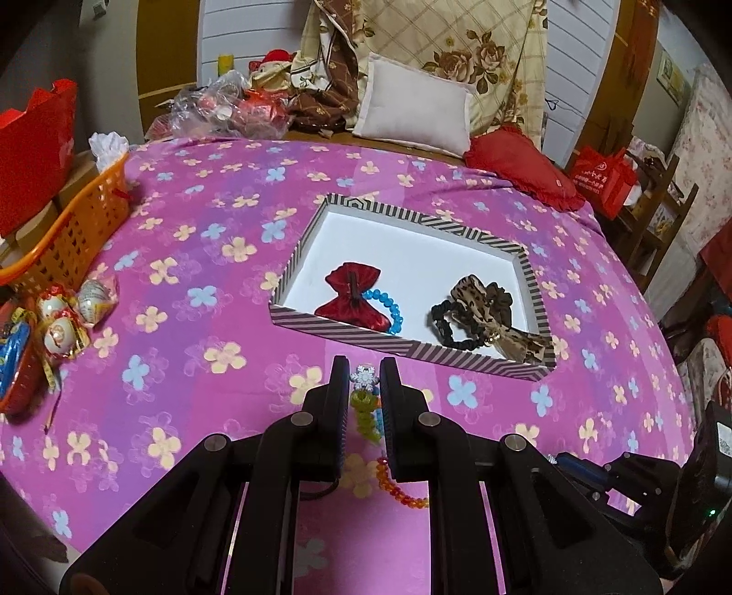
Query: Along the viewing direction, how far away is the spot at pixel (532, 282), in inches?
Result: 14
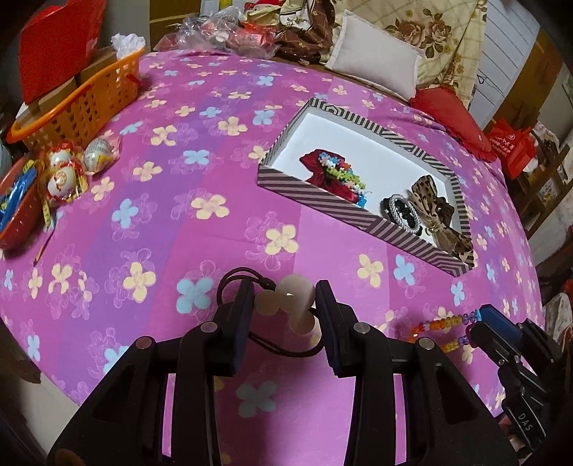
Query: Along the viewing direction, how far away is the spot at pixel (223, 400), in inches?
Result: 6
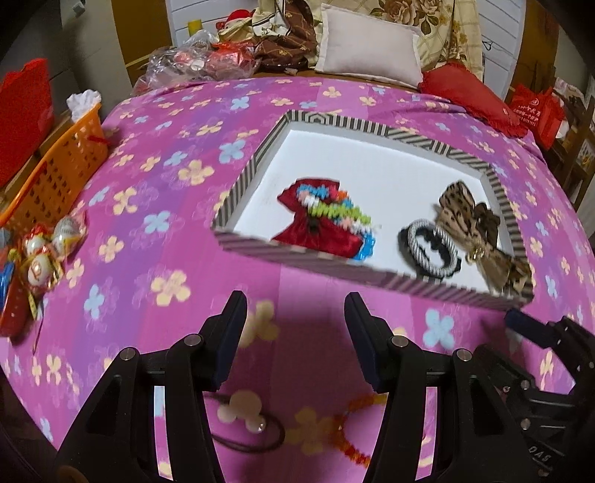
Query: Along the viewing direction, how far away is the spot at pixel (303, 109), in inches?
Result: 15
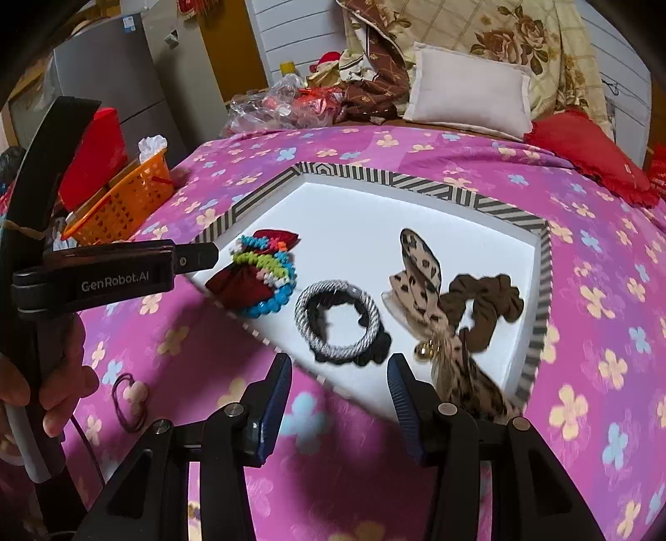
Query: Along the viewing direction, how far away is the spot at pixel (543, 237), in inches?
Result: 7
